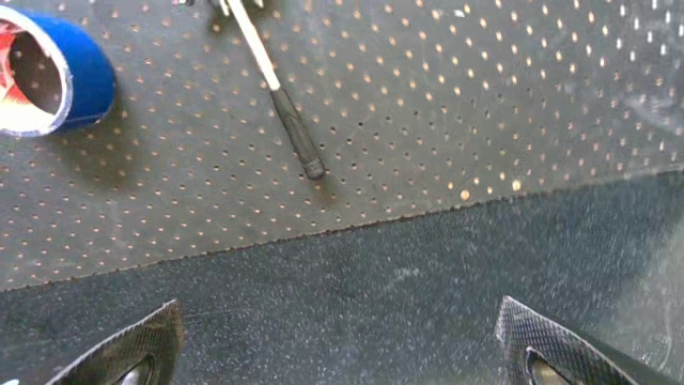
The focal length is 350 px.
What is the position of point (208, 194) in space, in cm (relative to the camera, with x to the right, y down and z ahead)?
(-13.0, -0.2, 34.6)

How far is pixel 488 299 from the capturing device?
26.1 cm

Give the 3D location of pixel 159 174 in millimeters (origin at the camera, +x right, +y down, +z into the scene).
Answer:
(-174, -20, 337)

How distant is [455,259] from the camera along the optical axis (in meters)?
0.300

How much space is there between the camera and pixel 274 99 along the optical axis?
0.310 m

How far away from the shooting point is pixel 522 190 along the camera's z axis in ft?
1.154

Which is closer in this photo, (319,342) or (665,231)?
(319,342)

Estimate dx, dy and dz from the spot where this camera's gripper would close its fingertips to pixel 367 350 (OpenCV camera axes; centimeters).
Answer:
(1.9, 7.8, 14.6)

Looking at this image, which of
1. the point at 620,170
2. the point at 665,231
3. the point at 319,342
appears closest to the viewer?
the point at 319,342

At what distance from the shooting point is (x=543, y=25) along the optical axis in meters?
0.291

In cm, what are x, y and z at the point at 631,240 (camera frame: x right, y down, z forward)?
(23.7, 3.6, 28.3)

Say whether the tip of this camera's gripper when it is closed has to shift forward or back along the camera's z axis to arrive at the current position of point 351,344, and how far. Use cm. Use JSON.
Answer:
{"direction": "forward", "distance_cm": 15.1}

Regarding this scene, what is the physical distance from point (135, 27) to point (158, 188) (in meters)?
0.144

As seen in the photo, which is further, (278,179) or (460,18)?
(278,179)

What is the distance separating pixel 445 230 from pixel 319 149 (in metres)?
0.142

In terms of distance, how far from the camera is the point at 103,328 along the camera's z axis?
1.014 ft

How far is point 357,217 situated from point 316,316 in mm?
116

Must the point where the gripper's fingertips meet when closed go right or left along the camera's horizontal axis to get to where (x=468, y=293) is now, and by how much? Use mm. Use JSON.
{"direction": "right", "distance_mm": 98}

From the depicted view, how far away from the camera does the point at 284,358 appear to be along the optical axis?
251 mm

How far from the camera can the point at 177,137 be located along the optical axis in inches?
12.70

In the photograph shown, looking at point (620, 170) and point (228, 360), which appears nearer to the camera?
point (228, 360)

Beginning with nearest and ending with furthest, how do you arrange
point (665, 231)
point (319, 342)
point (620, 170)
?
point (319, 342), point (665, 231), point (620, 170)

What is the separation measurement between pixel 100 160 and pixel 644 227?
1.602 ft

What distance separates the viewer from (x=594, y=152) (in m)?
0.338

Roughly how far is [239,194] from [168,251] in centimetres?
10.7

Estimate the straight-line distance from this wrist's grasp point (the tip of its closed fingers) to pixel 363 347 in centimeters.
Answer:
16.8

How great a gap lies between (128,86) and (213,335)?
225mm
